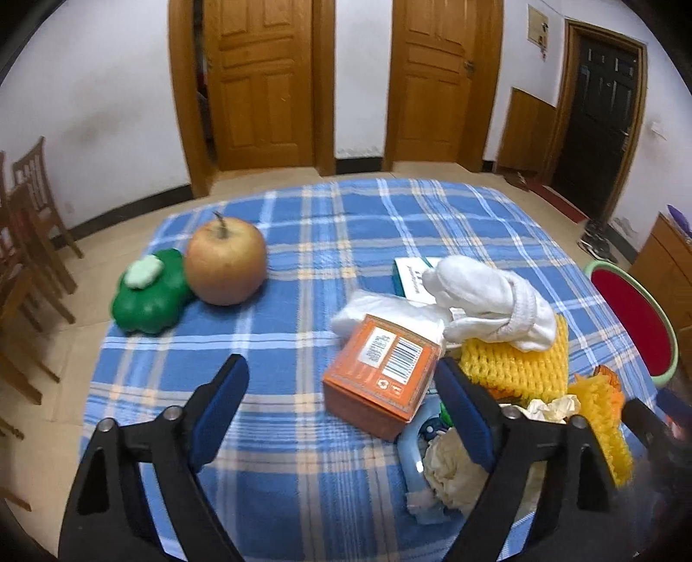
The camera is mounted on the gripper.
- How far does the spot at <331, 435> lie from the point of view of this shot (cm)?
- 13.4 centimeters
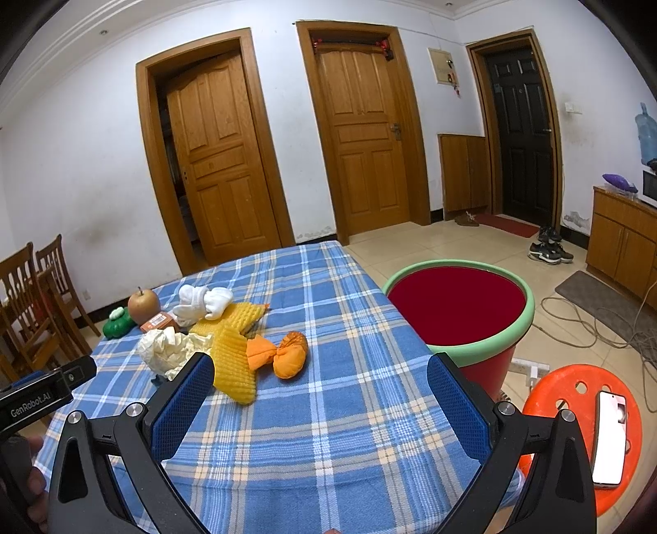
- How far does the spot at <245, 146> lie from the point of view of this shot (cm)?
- 181.3 centimeters
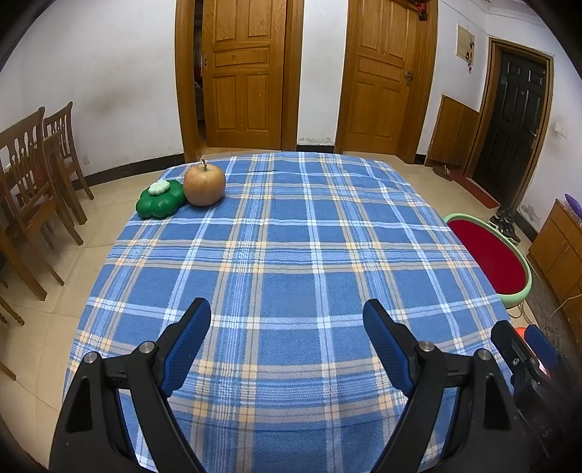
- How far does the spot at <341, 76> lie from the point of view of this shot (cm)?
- 143.3 centimeters
